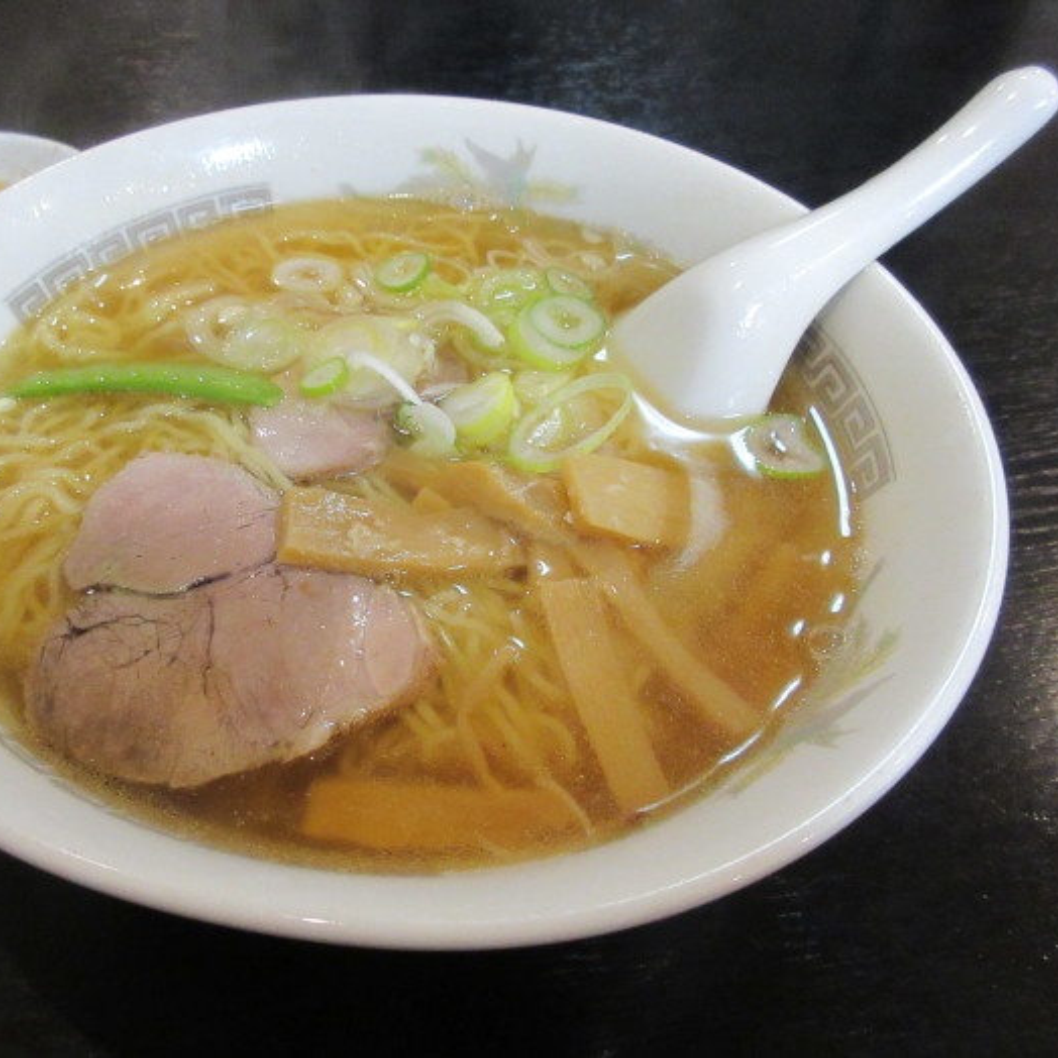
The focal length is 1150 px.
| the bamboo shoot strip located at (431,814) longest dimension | 4.1 cm |
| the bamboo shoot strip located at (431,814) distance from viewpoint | 17.3 cm |
